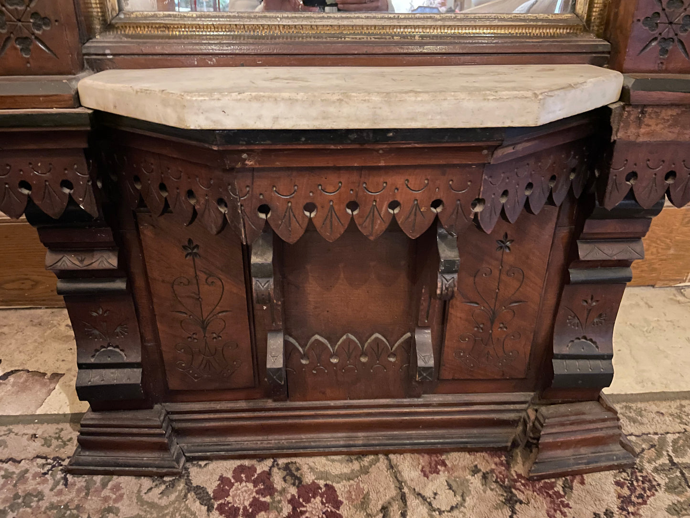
(1) The carved door panel at x=198, y=305 less wide than 70 millimetres? Yes or no?
Solution: No
(2) how long is the thing, the base molding at x=350, y=426
Answer in mm. Reply in plain English.
Solution: The true length of the base molding at x=350, y=426, not its pixel size, is 650 millimetres.
(3) How long do you think the white marble top at x=352, y=94 is? Answer in mm. Reply in plain English.
Solution: The true length of the white marble top at x=352, y=94, not its pixel size, is 661 millimetres.
(4) How far into the scene is the carved door panel at x=198, y=305, counting from the camera? Answer in mm. Reply in plain English.
Solution: Seen from the camera, the carved door panel at x=198, y=305 lies at a depth of 1110 millimetres.
(5) Which of the white marble top at x=352, y=94 and the wooden bracket at x=597, y=294 is at the greater distance from the camera? Reply in plain English.
Solution: Of the white marble top at x=352, y=94 and the wooden bracket at x=597, y=294, the one sitting further away is the wooden bracket.
